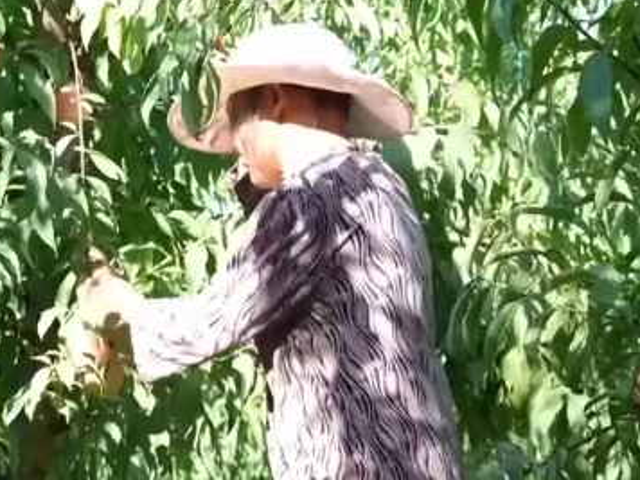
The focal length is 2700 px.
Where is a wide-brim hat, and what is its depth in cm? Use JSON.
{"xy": [302, 71], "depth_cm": 419.2}
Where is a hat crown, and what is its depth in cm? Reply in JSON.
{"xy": [293, 47], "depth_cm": 421.4}
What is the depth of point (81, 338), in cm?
456.2
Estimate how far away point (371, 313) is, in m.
4.018
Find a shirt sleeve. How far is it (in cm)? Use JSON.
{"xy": [234, 292], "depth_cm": 405.9}
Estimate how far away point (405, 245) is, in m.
4.062
